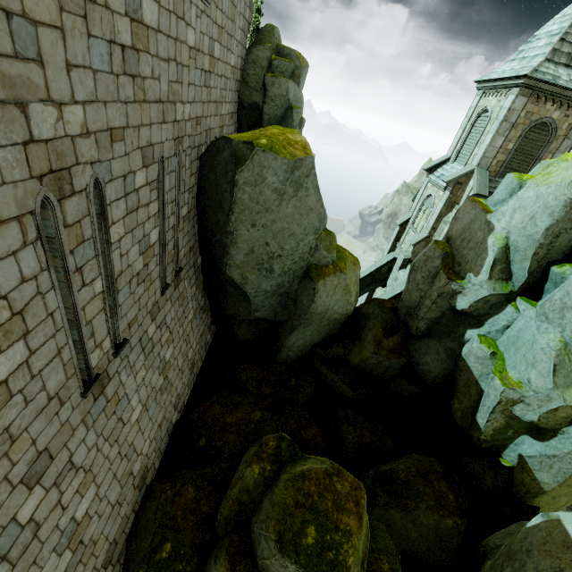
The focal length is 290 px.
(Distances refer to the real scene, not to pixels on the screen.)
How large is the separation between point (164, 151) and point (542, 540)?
34.1 ft

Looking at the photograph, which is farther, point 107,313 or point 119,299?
point 119,299

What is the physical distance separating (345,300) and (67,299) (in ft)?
28.9

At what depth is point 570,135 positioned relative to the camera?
57.0ft

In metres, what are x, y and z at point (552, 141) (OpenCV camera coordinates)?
(16.38, -8.86, 17.56)

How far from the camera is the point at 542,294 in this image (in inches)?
340

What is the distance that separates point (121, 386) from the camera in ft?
20.8

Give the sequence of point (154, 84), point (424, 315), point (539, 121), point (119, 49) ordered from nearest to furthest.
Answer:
point (119, 49) < point (154, 84) < point (424, 315) < point (539, 121)

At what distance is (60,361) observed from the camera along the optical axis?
4.34m

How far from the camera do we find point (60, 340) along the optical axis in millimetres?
4230

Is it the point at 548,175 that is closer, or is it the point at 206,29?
the point at 206,29

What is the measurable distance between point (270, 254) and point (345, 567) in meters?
7.26

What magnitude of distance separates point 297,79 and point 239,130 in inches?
118

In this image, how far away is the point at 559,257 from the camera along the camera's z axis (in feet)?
27.9

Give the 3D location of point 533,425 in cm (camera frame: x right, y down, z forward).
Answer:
(734, 416, 850)

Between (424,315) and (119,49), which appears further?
(424,315)

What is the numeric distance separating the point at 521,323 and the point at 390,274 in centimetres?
1486

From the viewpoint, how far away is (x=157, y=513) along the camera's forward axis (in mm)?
7285

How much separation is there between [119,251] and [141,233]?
2.78 ft

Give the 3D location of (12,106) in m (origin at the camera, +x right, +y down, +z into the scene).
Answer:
(-2.65, -1.74, 2.77)

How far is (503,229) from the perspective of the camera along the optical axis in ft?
28.7

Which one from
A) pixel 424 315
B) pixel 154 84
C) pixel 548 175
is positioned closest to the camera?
pixel 154 84

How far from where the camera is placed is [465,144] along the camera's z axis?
68.4ft
